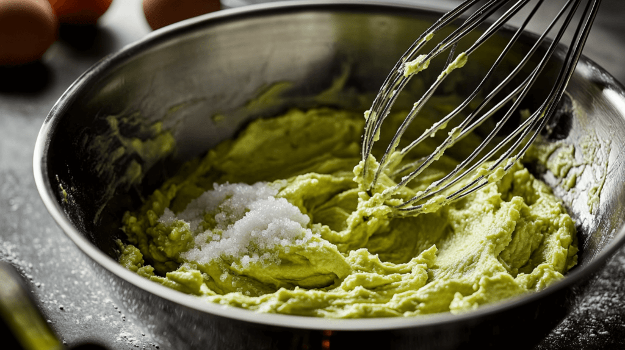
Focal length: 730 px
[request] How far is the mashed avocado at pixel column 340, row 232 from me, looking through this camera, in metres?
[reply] Around 0.316 m
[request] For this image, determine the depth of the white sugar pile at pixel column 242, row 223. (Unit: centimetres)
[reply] Around 30.4 cm
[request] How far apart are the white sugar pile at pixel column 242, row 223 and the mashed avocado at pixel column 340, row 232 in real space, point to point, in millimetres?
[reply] Around 43 mm
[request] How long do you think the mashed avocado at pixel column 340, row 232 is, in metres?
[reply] Around 0.191 m
